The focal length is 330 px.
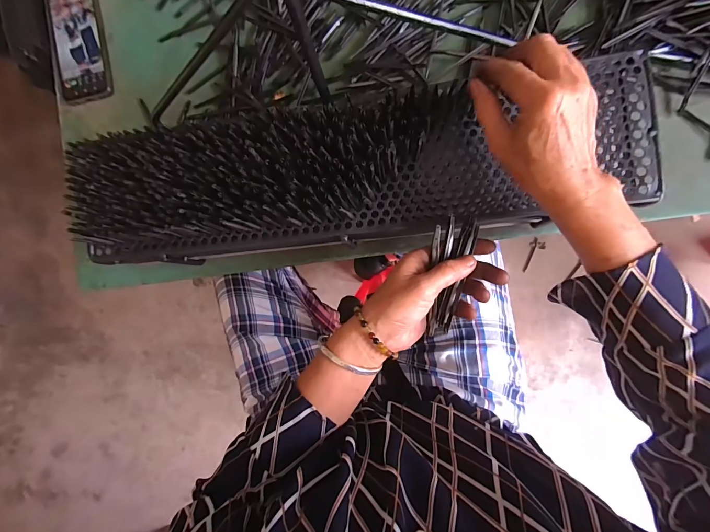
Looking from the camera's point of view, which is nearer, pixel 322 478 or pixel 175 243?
pixel 322 478

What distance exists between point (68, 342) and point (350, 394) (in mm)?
1411

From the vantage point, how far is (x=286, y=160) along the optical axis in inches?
12.53

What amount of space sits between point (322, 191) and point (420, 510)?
0.886ft

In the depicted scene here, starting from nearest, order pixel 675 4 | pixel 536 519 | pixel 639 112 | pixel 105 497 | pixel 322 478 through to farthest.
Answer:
pixel 536 519 → pixel 322 478 → pixel 639 112 → pixel 675 4 → pixel 105 497

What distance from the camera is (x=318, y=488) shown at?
257mm

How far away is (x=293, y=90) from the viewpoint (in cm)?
45.0

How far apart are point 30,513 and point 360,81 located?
201.4 cm

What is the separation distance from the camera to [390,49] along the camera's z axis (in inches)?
16.45

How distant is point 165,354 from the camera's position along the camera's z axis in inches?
46.05

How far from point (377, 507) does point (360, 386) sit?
3.66 inches

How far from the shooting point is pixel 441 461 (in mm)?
287

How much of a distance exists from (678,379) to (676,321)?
0.043m

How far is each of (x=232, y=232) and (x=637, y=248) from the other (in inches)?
14.55

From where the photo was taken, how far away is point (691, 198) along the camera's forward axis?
38.9 centimetres

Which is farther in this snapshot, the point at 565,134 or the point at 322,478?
the point at 322,478

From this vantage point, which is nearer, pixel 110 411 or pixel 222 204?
pixel 222 204

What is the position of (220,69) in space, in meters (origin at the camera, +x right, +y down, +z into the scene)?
(-0.188, -0.275, 0.464)

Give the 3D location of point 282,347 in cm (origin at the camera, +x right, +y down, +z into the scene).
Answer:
(-10.9, 12.2, 50.2)

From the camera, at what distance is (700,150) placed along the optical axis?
384 millimetres

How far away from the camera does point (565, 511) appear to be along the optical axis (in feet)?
0.761

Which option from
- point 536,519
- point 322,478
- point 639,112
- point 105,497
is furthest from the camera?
point 105,497

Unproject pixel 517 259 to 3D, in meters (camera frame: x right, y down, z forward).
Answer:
(0.482, -0.020, 0.990)
